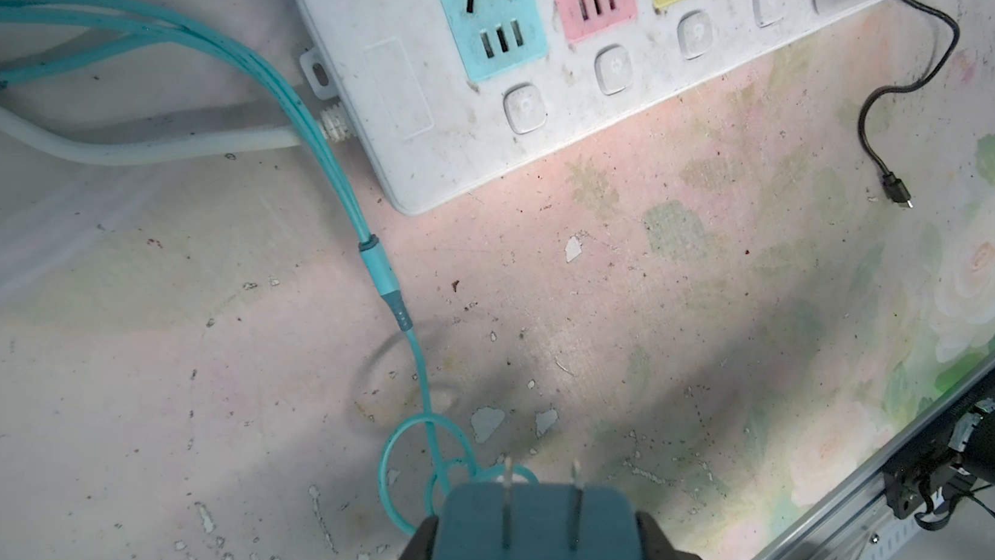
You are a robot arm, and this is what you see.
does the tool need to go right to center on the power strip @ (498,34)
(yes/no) No
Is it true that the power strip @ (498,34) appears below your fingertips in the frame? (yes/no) No
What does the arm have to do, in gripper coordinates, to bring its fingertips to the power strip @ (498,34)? Left 1.4 cm, up 9.8 cm, forward 10.5 cm
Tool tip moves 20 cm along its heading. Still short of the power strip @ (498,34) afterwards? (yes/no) No
